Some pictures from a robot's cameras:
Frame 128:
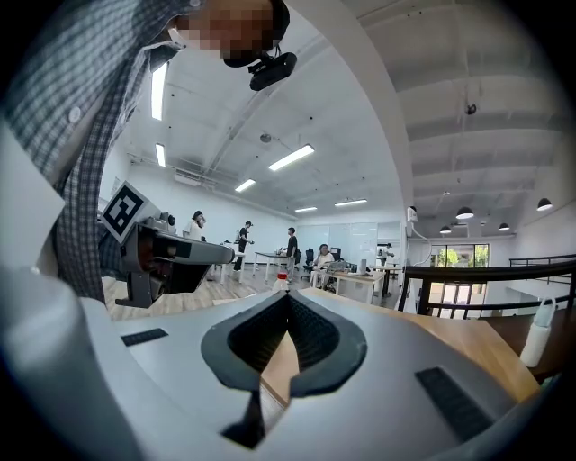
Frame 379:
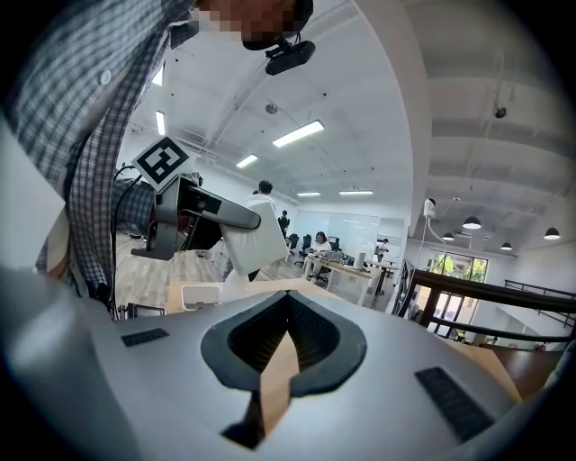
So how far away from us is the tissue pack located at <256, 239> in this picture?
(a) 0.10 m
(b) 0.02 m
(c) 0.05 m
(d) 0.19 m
(d) 0.19 m
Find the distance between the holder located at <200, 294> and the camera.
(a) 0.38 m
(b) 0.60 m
(a) 0.38 m
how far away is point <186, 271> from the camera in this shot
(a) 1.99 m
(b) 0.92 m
(a) 1.99 m
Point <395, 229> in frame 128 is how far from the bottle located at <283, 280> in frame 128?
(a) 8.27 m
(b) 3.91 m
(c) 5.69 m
(c) 5.69 m
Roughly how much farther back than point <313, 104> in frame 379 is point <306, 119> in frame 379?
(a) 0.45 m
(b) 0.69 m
(a) 0.45 m
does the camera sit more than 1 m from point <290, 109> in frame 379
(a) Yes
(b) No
(a) Yes
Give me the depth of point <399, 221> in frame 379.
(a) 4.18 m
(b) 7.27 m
(a) 4.18 m
